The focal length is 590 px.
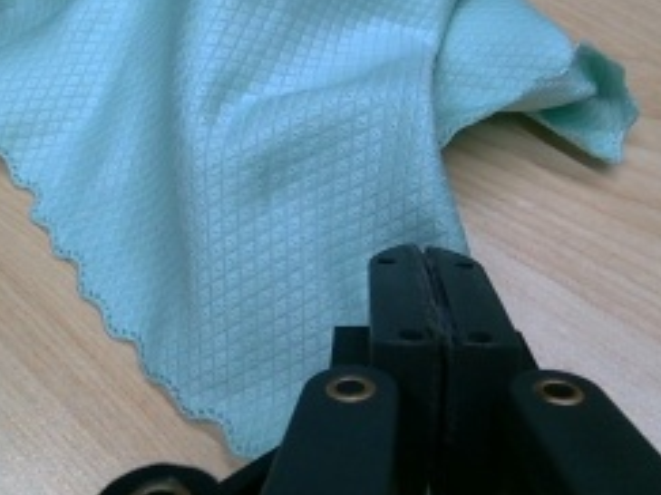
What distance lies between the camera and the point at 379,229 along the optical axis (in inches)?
4.59

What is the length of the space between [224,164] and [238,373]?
0.131ft

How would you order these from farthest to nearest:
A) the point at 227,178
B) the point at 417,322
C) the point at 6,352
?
the point at 6,352
the point at 227,178
the point at 417,322

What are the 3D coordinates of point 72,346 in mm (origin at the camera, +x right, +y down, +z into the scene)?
(-58, 22, 135)

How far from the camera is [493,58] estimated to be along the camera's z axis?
14.2cm

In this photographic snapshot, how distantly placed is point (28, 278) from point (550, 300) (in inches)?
4.88

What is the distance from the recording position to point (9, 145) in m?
0.16

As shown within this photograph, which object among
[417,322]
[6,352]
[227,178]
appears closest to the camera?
[417,322]

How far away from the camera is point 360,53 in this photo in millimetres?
143

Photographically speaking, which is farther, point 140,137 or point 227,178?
point 140,137

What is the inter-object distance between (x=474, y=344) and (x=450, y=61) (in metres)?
0.09

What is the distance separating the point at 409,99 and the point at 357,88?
1.2cm

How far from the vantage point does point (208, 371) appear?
10.8 centimetres

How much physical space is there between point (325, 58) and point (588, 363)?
91mm

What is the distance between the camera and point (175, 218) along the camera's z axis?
12.6 cm

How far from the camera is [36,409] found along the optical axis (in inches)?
5.03

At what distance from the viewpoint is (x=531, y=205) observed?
0.488ft

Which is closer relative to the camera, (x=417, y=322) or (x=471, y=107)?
(x=417, y=322)

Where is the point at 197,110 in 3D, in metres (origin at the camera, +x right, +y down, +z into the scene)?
(-0.027, -0.028, 0.124)

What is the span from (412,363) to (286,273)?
0.134 ft

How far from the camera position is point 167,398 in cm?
11.8

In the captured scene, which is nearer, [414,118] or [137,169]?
[414,118]

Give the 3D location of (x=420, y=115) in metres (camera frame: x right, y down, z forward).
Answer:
(0.018, -0.027, 0.121)
